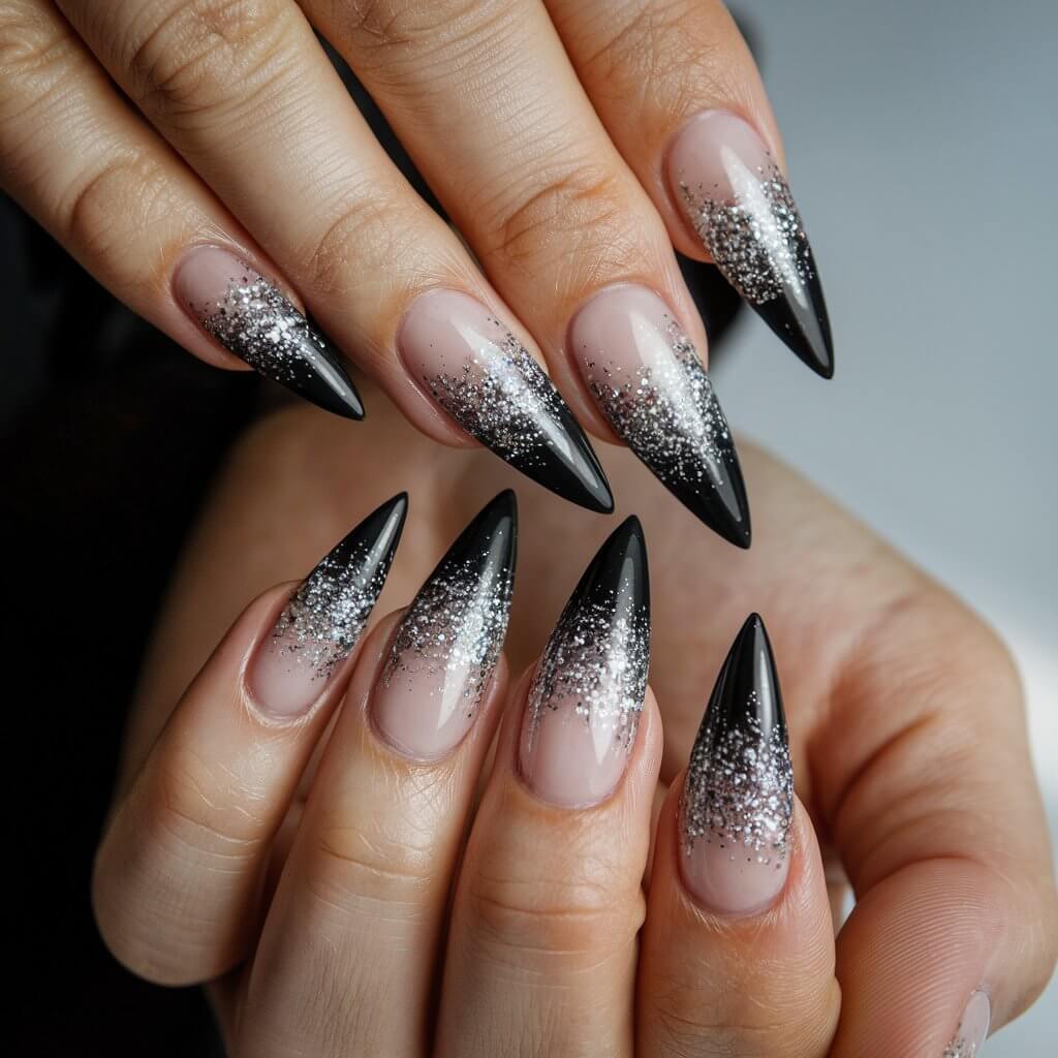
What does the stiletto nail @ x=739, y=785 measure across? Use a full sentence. The width across the stiletto nail @ x=739, y=785 works out to 0.4 inches.
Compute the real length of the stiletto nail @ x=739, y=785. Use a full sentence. Measured end to end, the stiletto nail @ x=739, y=785 is approximately 1.1 inches.
